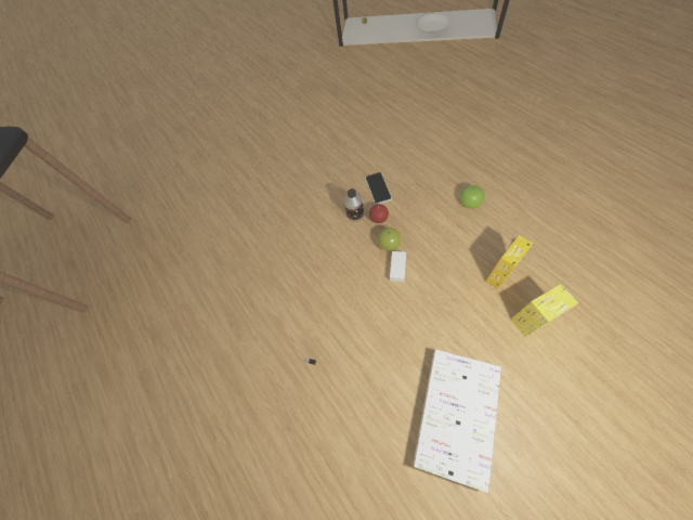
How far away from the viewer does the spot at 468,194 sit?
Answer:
44.2 in.
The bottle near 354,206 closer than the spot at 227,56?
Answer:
Yes.
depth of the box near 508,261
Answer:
34.9 in.
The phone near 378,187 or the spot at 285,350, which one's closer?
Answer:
The spot at 285,350.
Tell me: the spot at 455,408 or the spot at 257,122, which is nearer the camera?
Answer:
The spot at 455,408.
